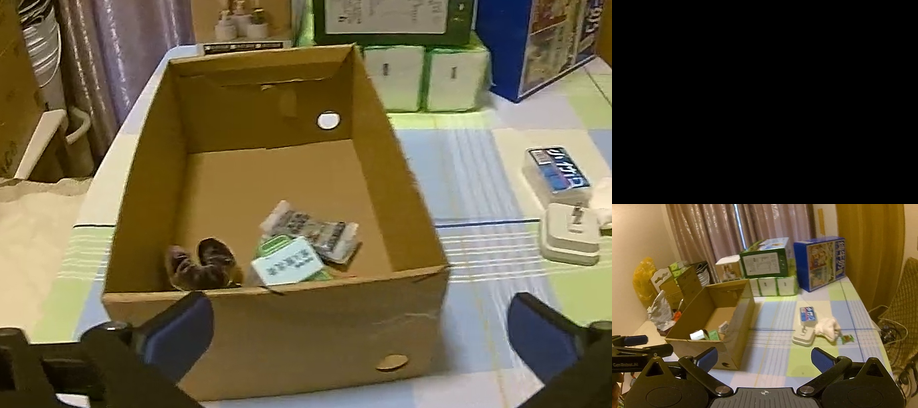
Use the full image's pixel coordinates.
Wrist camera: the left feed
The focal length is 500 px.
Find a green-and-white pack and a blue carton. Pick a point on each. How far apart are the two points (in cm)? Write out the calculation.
Green-and-white pack: pixel (288, 265), depth ≈ 30.0 cm
Blue carton: pixel (545, 11), depth ≈ 64.2 cm
Gap across the image ≈ 41.8 cm
Depth gap = 64.2 - 30.0 = 34.2 cm
Distance = √(gap across the image² + depth gap²) = √(41.8² + 34.2²) = 54.0 cm
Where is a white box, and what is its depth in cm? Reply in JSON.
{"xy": [245, 4], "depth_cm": 59.9}
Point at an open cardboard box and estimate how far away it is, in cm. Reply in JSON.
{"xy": [408, 295], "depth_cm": 29.4}
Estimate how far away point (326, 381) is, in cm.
34.2
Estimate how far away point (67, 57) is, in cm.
150.6
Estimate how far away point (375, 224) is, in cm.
50.0
